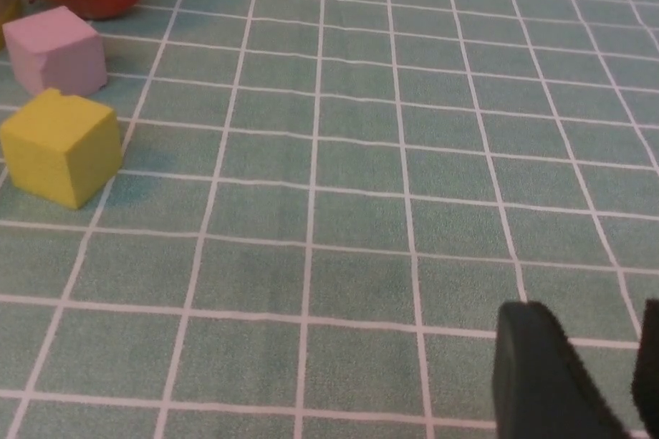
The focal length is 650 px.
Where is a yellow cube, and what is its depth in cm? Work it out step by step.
Position in the image: (60, 133)
Opposite edges: (41, 196), (79, 96)
Apparent size = sqrt((79 - 41)^2 + (196 - 96)^2) = 107 px
Real size ≈ 4.9 cm
Distance from the camera = focal length * real size / apparent size = 650 * 4.9 / 107 = 29.8 cm
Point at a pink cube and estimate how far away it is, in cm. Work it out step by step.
Position in the image: (54, 44)
Opposite edges: (12, 67), (102, 44)
Apparent size = sqrt((102 - 12)^2 + (67 - 44)^2) = 93 px
Real size ≈ 4.9 cm
Distance from the camera = focal length * real size / apparent size = 650 * 4.9 / 93 = 34.2 cm
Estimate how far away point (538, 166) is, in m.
0.352
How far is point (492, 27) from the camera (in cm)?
45.9
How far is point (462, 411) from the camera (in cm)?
24.3
